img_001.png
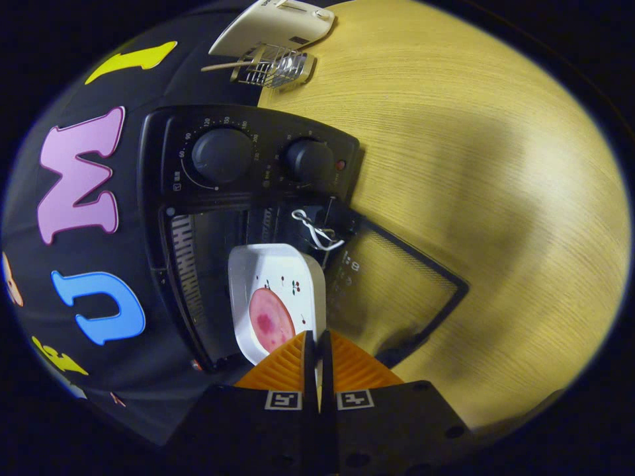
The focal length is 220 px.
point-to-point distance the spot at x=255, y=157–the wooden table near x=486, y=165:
179 mm
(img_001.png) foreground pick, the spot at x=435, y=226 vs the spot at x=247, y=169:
the spot at x=247, y=169
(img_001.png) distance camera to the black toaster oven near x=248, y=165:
121 mm
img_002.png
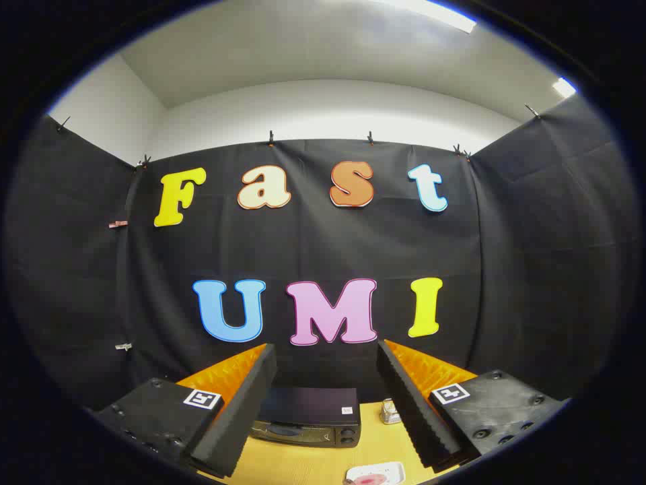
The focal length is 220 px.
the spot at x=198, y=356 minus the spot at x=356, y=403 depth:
266 mm
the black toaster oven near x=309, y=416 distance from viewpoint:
412 mm
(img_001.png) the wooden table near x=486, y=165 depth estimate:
128 mm
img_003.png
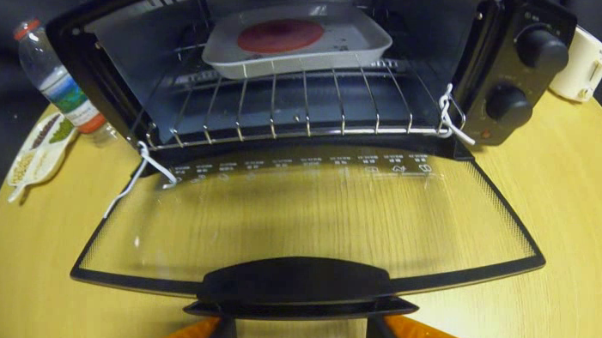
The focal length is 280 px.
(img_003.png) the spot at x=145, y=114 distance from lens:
205 mm
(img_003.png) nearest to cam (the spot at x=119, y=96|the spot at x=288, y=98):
the spot at x=119, y=96
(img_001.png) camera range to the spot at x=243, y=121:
112 mm
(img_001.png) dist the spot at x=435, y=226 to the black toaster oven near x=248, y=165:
159 mm
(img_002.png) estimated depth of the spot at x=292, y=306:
828 mm
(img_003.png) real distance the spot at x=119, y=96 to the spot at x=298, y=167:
157 mm
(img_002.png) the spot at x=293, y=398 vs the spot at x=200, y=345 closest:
the spot at x=293, y=398
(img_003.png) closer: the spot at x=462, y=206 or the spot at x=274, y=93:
the spot at x=462, y=206
